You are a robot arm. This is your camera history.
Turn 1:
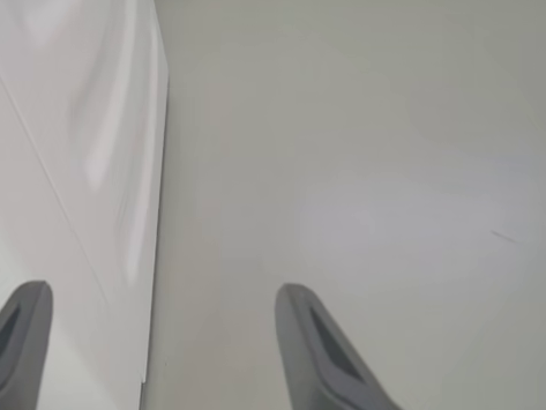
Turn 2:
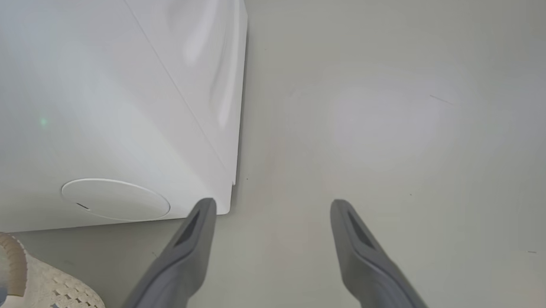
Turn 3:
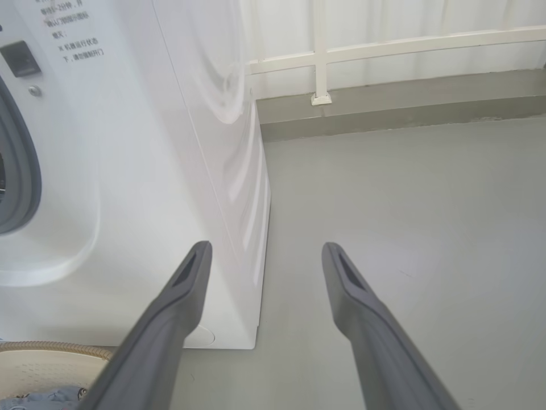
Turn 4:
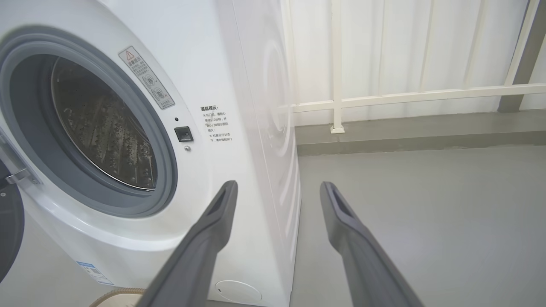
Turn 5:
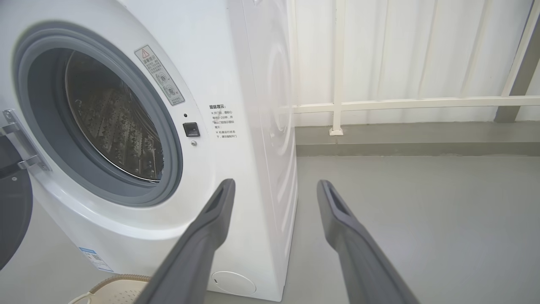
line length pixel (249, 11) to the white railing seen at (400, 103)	107.0 centimetres.
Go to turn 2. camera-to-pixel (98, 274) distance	35.2 centimetres.
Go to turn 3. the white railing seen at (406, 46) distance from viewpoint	98.9 centimetres.
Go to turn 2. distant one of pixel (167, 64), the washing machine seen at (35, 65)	Pixel (167, 64).
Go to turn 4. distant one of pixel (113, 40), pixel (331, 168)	Pixel (331, 168).
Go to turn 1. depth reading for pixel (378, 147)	57.3 centimetres.
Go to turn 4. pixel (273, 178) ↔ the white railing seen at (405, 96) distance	100.4 centimetres.
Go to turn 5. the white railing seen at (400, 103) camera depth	104.5 centimetres.
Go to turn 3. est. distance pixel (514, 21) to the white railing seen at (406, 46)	34.1 centimetres.
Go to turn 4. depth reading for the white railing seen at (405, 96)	102.7 centimetres.
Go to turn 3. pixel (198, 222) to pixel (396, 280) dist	43.5 centimetres.
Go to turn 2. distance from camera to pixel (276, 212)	37.0 centimetres.
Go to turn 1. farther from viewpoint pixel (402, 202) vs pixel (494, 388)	Pixel (402, 202).
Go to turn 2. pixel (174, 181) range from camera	27.8 centimetres.
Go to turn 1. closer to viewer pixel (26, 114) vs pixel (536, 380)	Pixel (26, 114).
